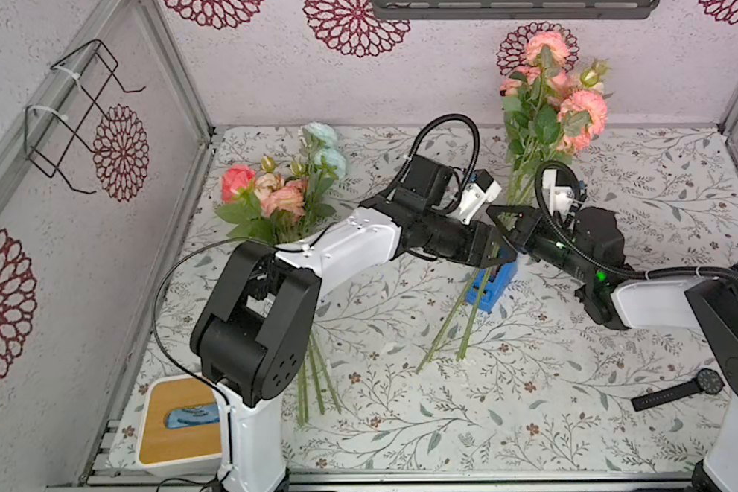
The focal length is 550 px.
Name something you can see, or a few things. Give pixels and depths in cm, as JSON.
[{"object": "mixed pastel flower bouquet", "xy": [287, 199], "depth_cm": 100.9}]
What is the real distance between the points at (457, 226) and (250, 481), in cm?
40.9
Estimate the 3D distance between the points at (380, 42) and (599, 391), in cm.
75.8
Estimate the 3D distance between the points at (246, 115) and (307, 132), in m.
0.245
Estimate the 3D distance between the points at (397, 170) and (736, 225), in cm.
68.0
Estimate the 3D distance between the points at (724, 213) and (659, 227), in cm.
14.0
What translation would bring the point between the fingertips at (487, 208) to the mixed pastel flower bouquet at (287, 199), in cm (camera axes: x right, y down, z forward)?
-35.7, -1.2, 10.3
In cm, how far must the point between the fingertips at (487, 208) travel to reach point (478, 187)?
7.4
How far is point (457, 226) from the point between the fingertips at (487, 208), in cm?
10.3
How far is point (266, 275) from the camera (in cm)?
55.3
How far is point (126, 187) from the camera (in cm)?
99.1
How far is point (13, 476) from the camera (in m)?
0.729
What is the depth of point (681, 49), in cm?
113.6
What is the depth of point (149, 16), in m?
1.022
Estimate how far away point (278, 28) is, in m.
1.086
